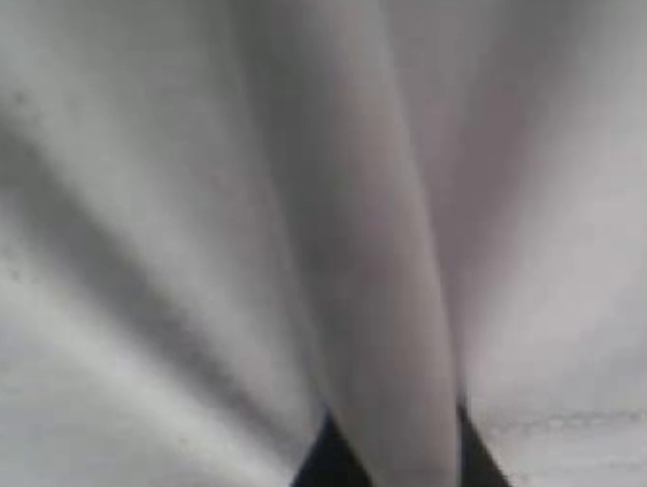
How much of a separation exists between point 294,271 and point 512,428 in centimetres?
3.5

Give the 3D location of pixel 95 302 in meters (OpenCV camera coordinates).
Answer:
(-0.028, 0.007, 0.119)

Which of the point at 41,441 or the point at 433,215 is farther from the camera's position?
the point at 41,441

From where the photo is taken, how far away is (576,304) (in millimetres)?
112

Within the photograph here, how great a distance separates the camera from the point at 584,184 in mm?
106

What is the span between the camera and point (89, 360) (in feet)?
0.403

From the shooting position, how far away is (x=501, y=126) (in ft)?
0.344

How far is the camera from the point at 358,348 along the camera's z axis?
11.6cm

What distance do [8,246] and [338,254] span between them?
39 mm

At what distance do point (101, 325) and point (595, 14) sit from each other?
6.9 centimetres

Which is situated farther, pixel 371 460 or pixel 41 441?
pixel 41 441

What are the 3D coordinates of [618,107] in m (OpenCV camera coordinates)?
(0.033, -0.015, 0.103)

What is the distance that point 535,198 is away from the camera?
0.108 m

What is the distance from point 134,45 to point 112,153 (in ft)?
0.042

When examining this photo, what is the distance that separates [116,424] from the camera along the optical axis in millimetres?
127

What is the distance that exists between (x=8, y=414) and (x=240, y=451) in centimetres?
3.0

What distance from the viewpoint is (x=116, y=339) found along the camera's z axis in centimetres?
12.1

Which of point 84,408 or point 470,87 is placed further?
point 84,408

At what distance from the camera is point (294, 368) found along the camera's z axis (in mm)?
119

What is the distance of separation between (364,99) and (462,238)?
0.066 ft

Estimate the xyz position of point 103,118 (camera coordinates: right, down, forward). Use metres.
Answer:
(-0.025, -0.014, 0.108)
